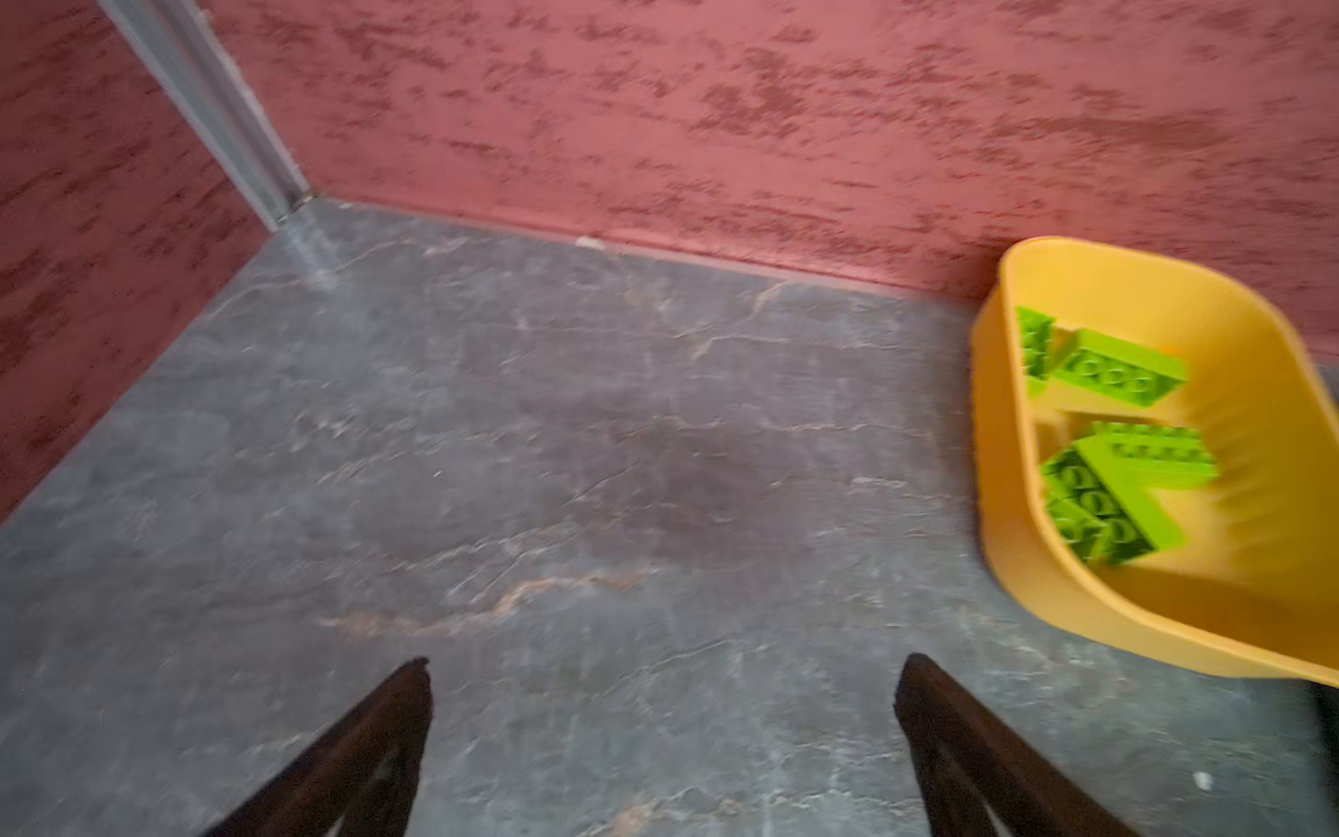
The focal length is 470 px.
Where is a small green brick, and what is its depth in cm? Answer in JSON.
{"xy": [1104, 364], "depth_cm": 32.3}
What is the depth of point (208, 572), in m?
0.265
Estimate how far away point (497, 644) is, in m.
0.249
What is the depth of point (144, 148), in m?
0.360
